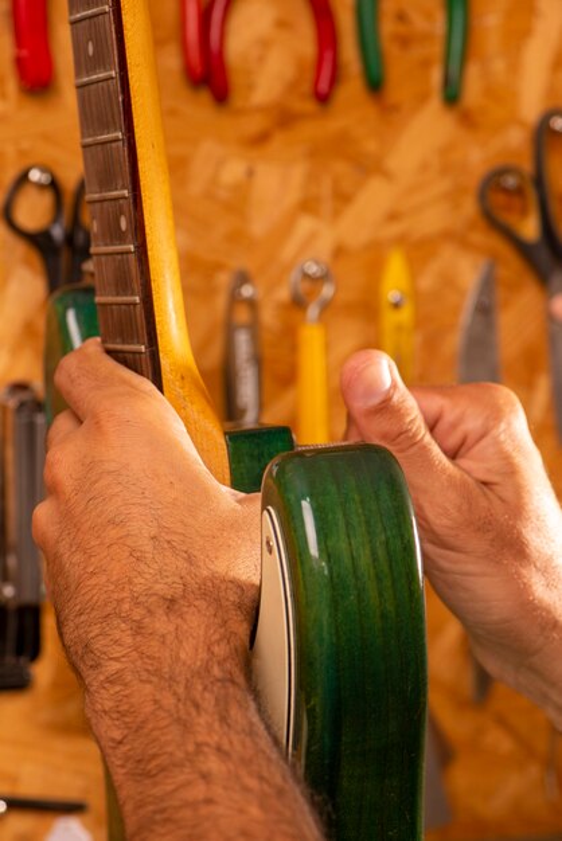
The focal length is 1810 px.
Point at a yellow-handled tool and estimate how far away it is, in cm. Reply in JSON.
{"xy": [312, 351], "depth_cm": 104.1}
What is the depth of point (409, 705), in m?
0.588
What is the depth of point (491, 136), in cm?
108.6
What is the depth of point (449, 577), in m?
0.776
